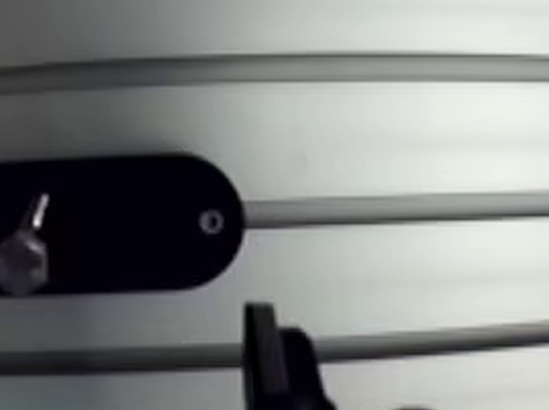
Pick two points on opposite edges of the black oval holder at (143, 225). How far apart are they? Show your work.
Actual size ≈ 4.4 cm
Edge pixels: (84, 160), (89, 292)
Size in pixels = √((89 − 84)² + (292 − 160)²) = 132 px
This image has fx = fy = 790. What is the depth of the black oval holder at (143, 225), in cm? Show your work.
Distance = focal length × actual size ÷ size in pixels = 790 × 4.4 ÷ 132 = 26.3 cm
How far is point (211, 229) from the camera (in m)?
0.255
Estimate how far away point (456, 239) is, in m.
0.272
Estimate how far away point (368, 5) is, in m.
0.257
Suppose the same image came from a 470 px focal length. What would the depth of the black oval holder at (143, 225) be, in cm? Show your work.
Distance = focal length × actual size ÷ size in pixels = 470 × 4.4 ÷ 132 = 15.7 cm
